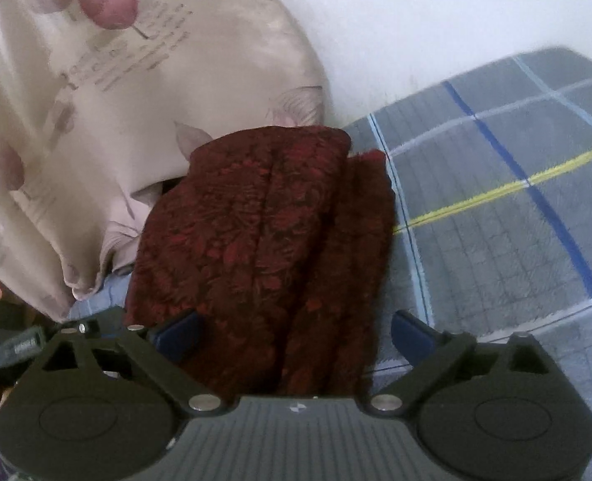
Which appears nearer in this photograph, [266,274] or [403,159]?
[266,274]

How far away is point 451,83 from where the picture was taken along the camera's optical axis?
0.970ft

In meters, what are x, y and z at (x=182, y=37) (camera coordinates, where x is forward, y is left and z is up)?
(0.328, 0.152, 0.271)

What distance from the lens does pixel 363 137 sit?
344 millimetres

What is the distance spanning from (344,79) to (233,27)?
15.3cm

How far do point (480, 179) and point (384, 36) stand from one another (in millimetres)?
200

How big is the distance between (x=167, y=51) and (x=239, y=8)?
0.415ft

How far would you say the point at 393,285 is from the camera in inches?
7.92

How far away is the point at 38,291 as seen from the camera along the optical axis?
3.065 feet

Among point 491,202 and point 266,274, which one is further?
point 491,202

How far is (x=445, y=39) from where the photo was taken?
26.4 cm

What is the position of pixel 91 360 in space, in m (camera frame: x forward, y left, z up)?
(0.061, 0.052, -0.030)

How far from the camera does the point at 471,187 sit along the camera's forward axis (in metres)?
0.212

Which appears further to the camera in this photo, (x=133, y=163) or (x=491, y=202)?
(x=133, y=163)

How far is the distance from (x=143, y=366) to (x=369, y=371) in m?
0.140

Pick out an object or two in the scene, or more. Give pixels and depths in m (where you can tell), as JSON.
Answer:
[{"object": "dark red patterned cloth", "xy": [259, 232]}, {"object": "grey checked bedcover", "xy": [508, 253], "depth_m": 0.159}, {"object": "white wall", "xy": [425, 24], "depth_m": 0.258}]

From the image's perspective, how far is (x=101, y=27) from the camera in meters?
0.283

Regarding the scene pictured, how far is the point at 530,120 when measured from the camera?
0.705 feet
